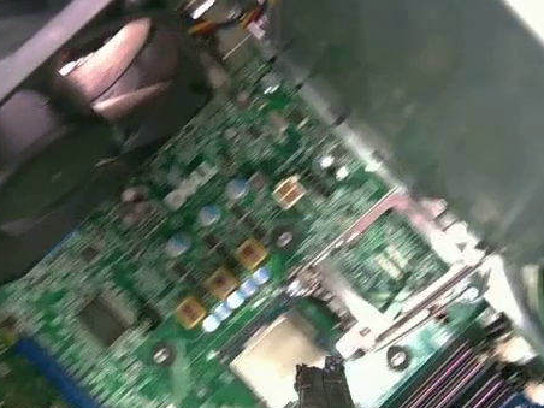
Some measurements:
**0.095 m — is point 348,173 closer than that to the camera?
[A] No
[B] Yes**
A

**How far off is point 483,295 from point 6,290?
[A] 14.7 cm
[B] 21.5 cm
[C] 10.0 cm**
B

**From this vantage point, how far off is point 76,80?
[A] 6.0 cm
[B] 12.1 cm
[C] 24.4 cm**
B

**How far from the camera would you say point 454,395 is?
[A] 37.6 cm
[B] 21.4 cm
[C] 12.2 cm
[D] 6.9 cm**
B

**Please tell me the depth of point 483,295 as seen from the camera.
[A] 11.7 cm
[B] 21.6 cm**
B

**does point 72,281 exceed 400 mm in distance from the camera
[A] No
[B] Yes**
A

